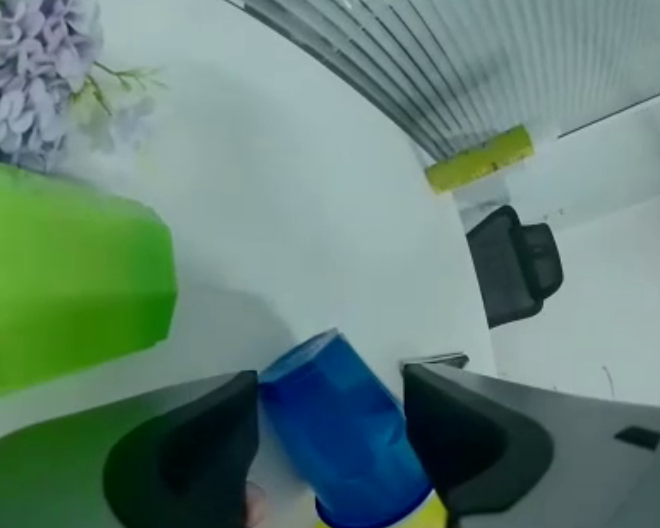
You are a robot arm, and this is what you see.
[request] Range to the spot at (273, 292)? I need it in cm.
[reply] ~15.1 centimeters
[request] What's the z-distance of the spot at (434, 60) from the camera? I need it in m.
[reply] ~0.298 meters
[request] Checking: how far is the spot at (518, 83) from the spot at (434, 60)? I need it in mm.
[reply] ~189 millimeters
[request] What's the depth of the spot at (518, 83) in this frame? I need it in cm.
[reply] ~33.7 centimeters
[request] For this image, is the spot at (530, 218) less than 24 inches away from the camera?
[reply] no
